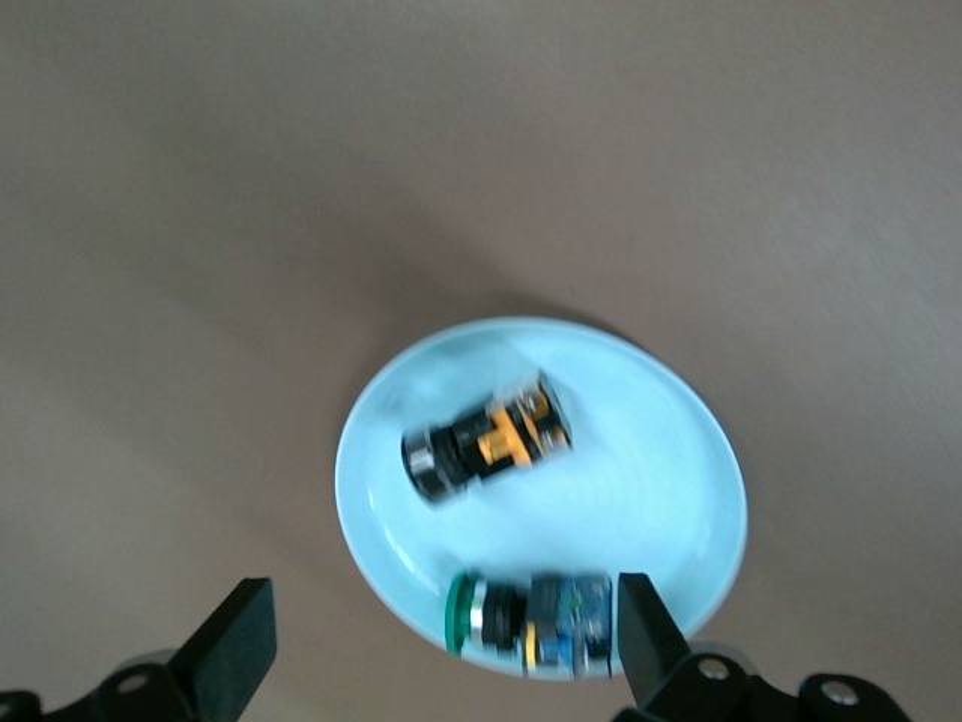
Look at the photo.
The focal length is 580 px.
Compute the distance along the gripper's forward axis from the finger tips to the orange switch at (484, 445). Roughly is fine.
approximately 7 cm
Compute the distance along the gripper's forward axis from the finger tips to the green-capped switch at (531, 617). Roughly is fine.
approximately 10 cm
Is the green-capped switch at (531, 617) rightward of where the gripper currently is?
yes
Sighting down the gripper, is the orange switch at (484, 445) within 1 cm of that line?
no
